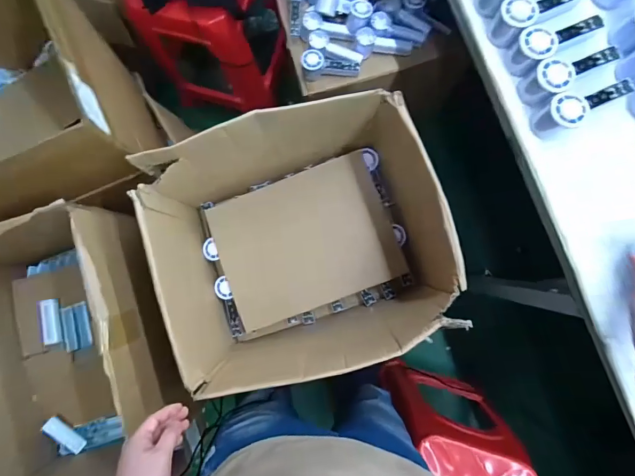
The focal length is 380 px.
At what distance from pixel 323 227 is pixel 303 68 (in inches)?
17.61

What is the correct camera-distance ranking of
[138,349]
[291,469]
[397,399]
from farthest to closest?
[397,399] > [138,349] > [291,469]

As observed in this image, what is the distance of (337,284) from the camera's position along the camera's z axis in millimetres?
872

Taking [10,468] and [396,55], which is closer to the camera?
[10,468]

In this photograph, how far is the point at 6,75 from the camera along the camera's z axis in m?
0.978

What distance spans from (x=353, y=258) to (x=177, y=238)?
0.389m

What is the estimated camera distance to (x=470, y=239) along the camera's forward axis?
55.34 inches

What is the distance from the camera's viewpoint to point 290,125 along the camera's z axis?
0.779 meters

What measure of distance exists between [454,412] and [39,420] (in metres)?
1.292

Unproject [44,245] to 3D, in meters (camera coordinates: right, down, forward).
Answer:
(-0.650, 0.018, 0.881)

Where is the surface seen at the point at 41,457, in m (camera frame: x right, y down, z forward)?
(-0.635, 0.504, 0.876)

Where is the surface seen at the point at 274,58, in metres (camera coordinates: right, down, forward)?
(-0.151, -0.621, 1.294)

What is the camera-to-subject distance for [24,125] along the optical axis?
2.960 feet

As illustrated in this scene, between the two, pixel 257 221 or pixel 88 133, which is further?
pixel 257 221

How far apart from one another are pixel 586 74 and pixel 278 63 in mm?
946

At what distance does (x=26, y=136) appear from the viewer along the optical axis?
0.898 m

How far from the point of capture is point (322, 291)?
0.865 meters

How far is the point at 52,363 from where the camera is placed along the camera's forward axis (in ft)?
2.912

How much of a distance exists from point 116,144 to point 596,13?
86.3cm

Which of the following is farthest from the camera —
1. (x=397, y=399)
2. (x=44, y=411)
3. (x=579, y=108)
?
(x=397, y=399)

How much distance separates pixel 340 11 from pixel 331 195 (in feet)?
1.725

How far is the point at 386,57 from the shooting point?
3.421 feet

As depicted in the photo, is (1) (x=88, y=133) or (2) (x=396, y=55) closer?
(1) (x=88, y=133)
